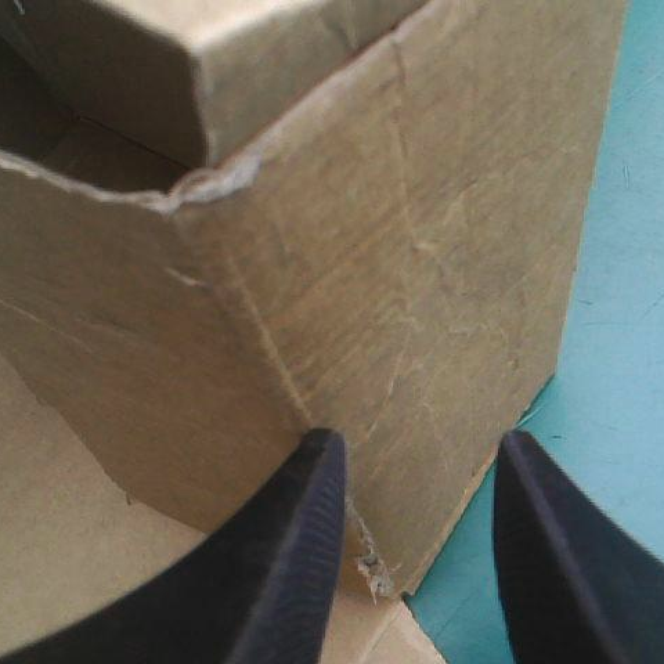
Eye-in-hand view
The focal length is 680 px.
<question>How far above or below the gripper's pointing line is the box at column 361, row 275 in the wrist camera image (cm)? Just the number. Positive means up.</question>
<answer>3.8</answer>
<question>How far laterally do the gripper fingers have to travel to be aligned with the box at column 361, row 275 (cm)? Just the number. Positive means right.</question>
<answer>-0.9</answer>
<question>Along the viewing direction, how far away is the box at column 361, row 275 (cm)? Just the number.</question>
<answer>11.1</answer>
